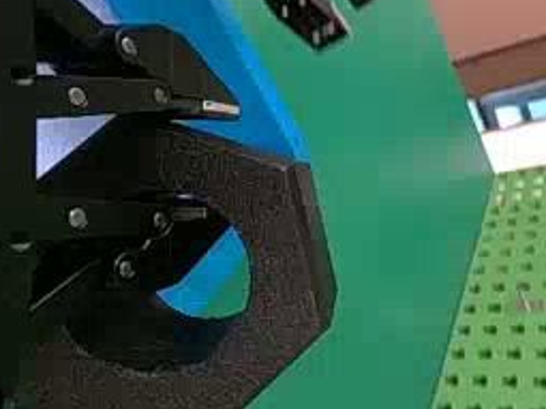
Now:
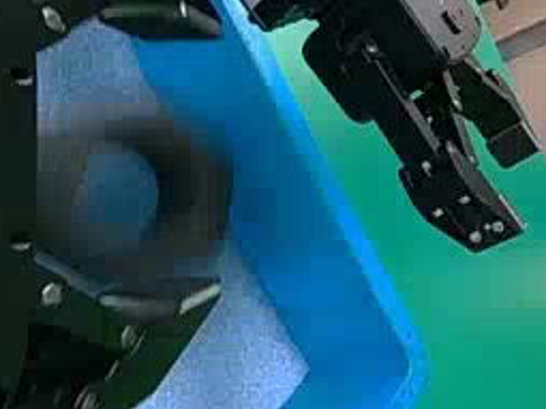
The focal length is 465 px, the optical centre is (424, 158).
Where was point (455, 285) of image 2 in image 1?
[349, 138]
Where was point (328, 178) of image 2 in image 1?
[223, 10]
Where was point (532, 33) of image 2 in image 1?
out of view
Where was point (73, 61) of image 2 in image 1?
out of view
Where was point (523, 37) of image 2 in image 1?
out of view
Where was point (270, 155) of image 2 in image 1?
out of view
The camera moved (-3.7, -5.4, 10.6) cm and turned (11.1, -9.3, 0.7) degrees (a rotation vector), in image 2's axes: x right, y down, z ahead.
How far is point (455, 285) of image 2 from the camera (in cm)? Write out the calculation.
In image 1: (349, 138)
Lens distortion: small
Corrected for the turn = (349, 138) rotated by (-11.1, 9.3, -0.7) degrees = (425, 229)
Disparity in y = 229 - 285 = -56 px
Pixels from centre = 229 - 158 = 71 px
Depth = (focal length * move down - pixels from centre * move ahead) / disparity = (465 * (-5.4) - 71 * 10.6) / (-56) = (-2511 - 752.6) / (-56) = -3263.6 / (-56) = 58.3 cm
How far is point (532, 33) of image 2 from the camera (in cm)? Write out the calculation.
In image 1: out of view, so can't triangulate
Depth by eye ≈ 245.0 cm
